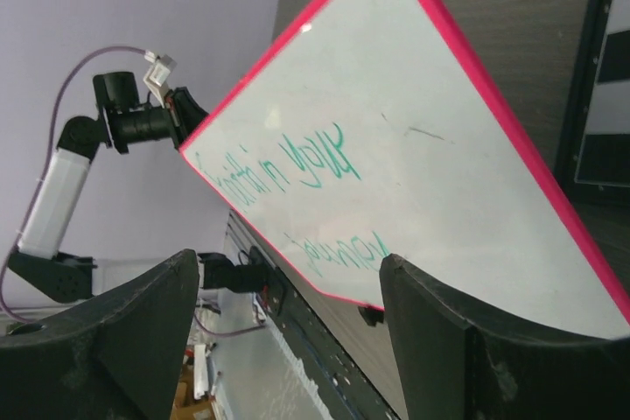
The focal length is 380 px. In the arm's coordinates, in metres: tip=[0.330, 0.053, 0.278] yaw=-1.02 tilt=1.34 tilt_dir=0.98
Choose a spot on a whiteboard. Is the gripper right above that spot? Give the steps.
Whiteboard: at (364, 150)
Spot straight below the gripper: (525, 272)
Error right in the picture ≈ -0.046 m
Error up in the picture ≈ 0.078 m
Picture right, in the arm's axes = (cos(yaw), sin(yaw)) = (cos(-1.02), sin(-1.02)) = (0.523, -0.852)
Picture up, in the arm's axes = (-sin(yaw), cos(yaw)) = (0.852, 0.523)
Move = error right · picture right + error up · picture up = -0.046 · (0.523, -0.852) + 0.078 · (0.852, 0.523) = (0.042, 0.080) m
Target = tip + move = (0.330, 0.053) + (0.042, 0.080) = (0.372, 0.133) m
Distance to move = √(0.042² + 0.080²) = 0.090 m
Lined up (within 0.02 m)? 0.090 ≥ 0.02, so no
